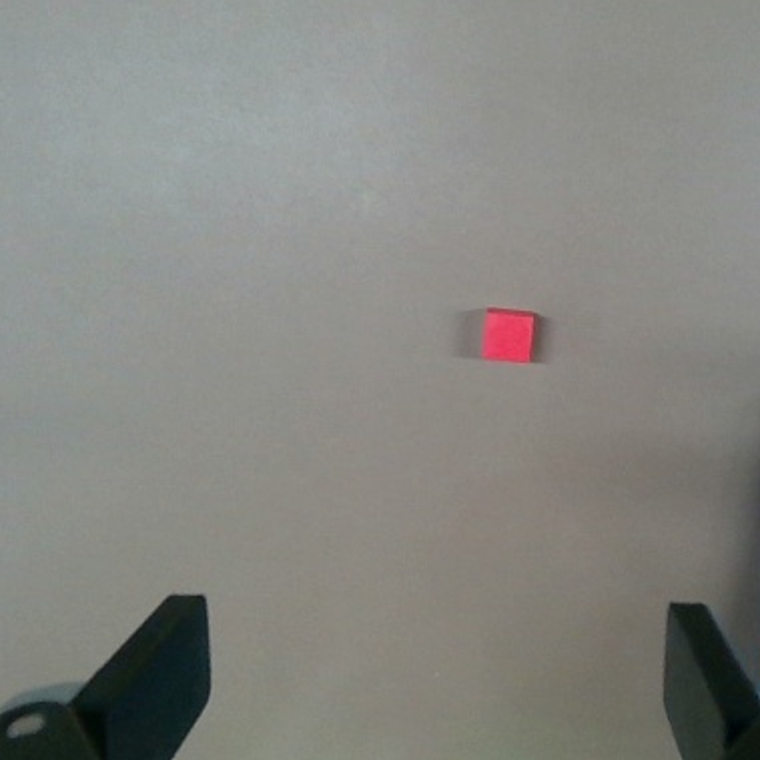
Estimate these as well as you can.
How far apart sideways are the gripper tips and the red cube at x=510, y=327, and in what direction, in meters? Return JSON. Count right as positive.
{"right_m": 0.026}
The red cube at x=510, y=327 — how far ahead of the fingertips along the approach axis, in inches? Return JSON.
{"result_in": 16.1}
